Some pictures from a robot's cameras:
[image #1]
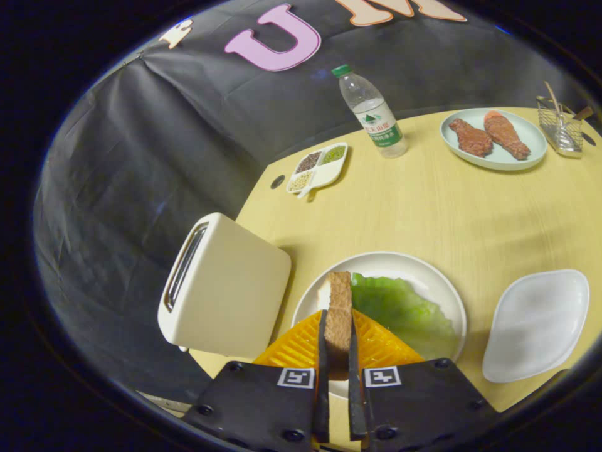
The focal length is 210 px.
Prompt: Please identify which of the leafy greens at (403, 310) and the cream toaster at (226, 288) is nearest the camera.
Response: The leafy greens.

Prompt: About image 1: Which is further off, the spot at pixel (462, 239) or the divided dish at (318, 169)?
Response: The divided dish at (318, 169).

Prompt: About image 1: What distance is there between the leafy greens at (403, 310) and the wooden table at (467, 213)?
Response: 16.2 cm.

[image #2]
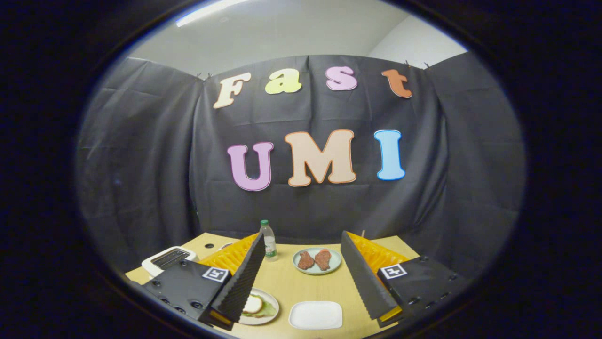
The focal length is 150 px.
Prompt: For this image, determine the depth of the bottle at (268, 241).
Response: 56.2 cm.

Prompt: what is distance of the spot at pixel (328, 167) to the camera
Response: 73.6 cm.

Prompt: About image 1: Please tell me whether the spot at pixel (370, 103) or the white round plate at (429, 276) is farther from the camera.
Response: The spot at pixel (370, 103).

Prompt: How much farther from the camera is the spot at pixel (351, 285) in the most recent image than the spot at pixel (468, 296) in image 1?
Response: 21.9 cm.

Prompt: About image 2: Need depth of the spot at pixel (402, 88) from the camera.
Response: 62.4 cm.

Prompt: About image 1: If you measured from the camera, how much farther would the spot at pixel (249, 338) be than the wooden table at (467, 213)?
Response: 5.6 cm.

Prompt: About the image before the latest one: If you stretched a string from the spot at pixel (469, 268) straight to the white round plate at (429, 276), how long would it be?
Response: 4.9 cm.

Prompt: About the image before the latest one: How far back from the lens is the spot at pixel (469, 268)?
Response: 16.3 cm.

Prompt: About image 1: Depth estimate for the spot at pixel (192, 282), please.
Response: 21.3 cm.

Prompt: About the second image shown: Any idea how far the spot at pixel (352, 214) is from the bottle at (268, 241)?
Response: 44.0 cm.

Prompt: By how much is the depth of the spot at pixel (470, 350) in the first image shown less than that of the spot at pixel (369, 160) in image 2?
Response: 58.8 cm.

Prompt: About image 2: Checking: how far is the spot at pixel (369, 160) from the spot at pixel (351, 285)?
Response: 62.5 cm.

